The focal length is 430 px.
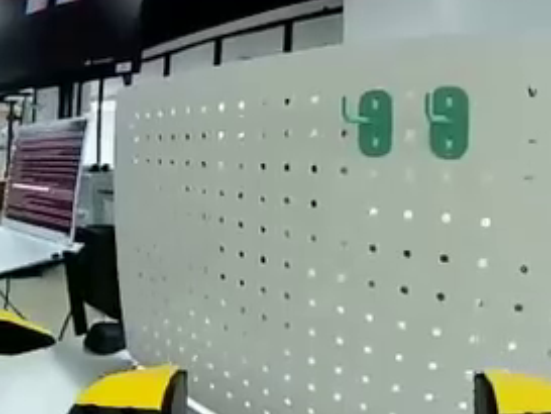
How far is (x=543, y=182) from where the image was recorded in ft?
0.677

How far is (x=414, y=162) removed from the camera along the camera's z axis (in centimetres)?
26.0

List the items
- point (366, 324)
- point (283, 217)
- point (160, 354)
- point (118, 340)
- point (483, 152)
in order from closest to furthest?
point (483, 152) < point (366, 324) < point (283, 217) < point (160, 354) < point (118, 340)

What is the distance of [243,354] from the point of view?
0.388 metres

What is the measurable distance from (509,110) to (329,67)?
0.433ft

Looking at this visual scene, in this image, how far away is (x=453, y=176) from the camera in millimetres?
243

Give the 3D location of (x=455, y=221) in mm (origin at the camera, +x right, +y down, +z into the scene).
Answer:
(109, 10, 246)

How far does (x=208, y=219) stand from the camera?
0.399m

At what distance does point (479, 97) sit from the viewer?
0.743 ft

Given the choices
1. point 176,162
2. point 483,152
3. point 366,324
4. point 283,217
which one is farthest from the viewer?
point 176,162

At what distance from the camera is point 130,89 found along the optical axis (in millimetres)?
483

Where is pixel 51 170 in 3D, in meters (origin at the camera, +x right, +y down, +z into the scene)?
(-0.462, -0.066, 0.790)

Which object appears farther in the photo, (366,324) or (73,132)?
(73,132)

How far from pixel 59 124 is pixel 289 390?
730 millimetres

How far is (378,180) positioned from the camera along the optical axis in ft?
0.912

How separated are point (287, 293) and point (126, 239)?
26.4 cm

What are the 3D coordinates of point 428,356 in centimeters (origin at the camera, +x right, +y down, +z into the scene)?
(10.1, 10.3, 26.4)

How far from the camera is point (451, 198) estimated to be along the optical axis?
0.246m

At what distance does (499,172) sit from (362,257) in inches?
4.40

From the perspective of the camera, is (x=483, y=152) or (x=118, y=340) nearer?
(x=483, y=152)

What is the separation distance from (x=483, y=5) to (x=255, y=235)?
107.98 inches

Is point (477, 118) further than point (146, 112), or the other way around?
point (146, 112)

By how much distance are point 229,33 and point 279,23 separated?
677 mm
